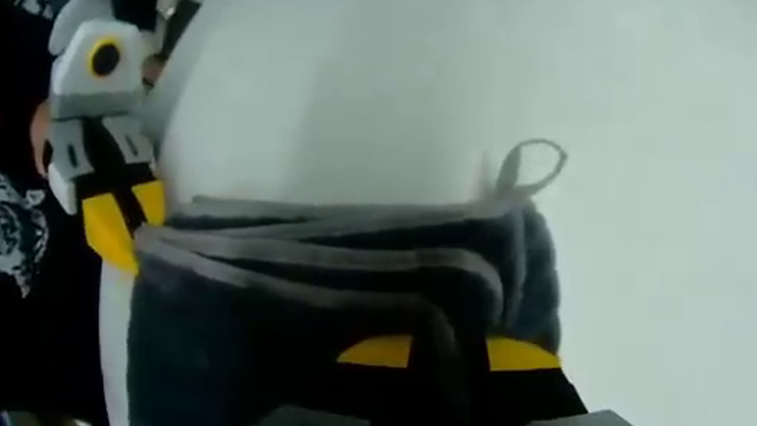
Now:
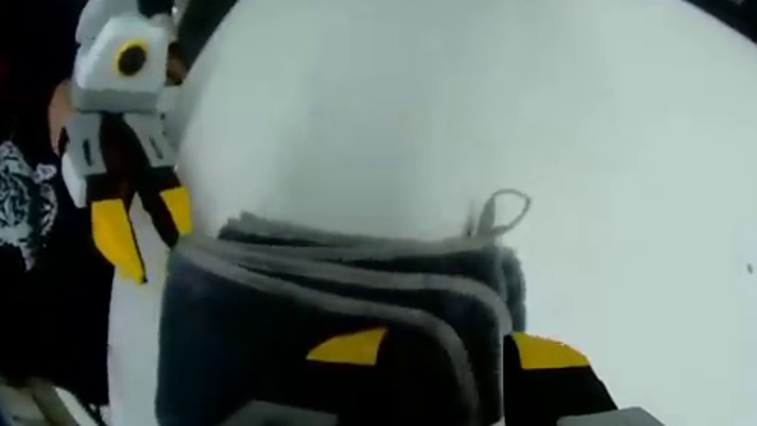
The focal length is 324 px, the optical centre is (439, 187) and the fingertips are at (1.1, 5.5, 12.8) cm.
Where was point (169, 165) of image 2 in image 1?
[144, 161]
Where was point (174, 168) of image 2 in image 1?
[150, 163]
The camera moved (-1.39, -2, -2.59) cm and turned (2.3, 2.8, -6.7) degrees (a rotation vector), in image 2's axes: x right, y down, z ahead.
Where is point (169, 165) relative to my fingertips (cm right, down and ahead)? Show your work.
In image 1: (144, 161)
Lens distortion: too large to triangulate
Depth by eye ≈ 15.1 cm
Right of the camera ≈ -17.2 cm
Down from the camera ≈ -1.5 cm
From the fingertips = (right, down, depth) − fingertips = (-17.2, -1.5, 15.1) − (1.1, 5.5, 12.8) = (-18.3, -7.0, 2.3) cm
Would closing now pinch that exact spot? no
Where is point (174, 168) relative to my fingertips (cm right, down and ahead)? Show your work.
In image 1: (150, 163)
Lens distortion: too large to triangulate
Depth by eye ≈ 15.3 cm
Right of the camera ≈ -16.9 cm
Down from the camera ≈ -1.3 cm
From the fingertips = (right, down, depth) − fingertips = (-16.9, -1.3, 15.3) − (1.1, 5.5, 12.8) = (-18.0, -6.8, 2.5) cm
Would closing now pinch that exact spot? no
